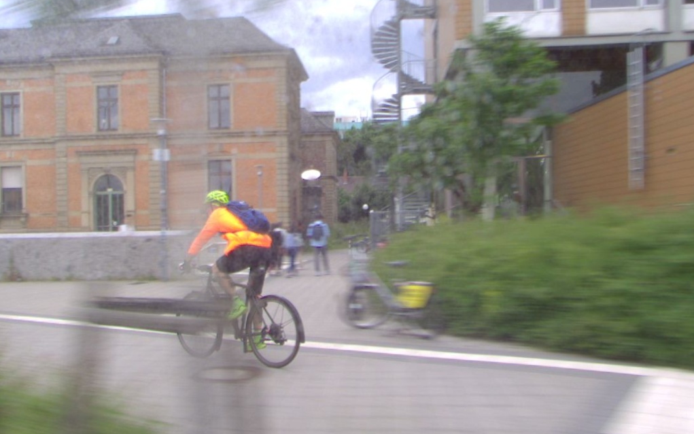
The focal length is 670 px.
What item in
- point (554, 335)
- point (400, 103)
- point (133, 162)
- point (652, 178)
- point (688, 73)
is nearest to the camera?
point (554, 335)

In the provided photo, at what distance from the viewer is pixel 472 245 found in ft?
30.5

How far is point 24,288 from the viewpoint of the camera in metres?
16.3

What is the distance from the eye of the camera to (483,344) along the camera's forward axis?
7730 millimetres

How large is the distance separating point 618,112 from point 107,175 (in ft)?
89.0

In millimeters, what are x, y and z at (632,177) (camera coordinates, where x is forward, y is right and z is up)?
(19018, 7912, 1056)

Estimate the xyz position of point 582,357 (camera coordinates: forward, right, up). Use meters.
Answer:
(6.91, 2.40, -1.38)

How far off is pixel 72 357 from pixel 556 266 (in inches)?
224

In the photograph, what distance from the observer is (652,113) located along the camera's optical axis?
728 inches

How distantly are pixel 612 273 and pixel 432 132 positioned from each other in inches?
525

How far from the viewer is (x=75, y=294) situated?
14.5m

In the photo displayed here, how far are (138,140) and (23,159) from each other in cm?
726

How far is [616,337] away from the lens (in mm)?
6626

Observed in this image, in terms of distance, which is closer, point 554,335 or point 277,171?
point 554,335

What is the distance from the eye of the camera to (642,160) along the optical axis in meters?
18.5

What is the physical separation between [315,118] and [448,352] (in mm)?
62016

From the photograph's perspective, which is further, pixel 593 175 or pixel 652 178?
pixel 593 175

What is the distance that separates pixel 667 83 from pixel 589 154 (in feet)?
16.6

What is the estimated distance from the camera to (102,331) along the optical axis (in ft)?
29.8

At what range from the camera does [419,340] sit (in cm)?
810

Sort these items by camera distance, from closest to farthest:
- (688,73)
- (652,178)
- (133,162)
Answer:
(688,73), (652,178), (133,162)

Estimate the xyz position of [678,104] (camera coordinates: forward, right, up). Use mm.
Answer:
(17206, 8267, 2706)

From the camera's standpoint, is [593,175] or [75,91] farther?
[75,91]
